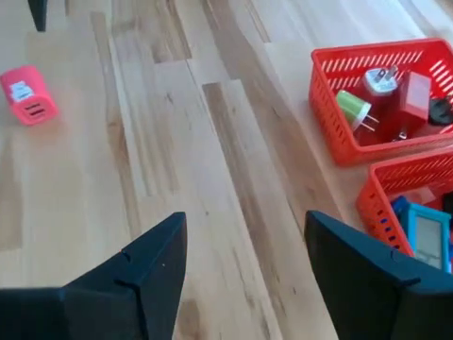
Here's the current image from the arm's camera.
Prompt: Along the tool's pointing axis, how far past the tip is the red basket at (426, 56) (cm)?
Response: 25.1 cm.

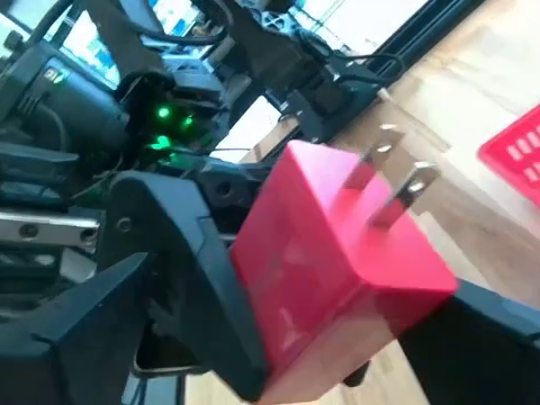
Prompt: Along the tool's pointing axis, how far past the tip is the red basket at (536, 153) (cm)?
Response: 16.1 cm.

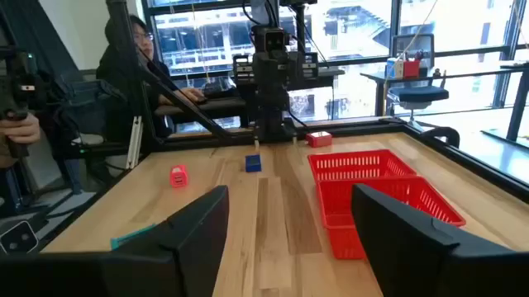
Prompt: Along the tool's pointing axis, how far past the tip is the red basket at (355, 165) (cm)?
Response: 36.7 cm.

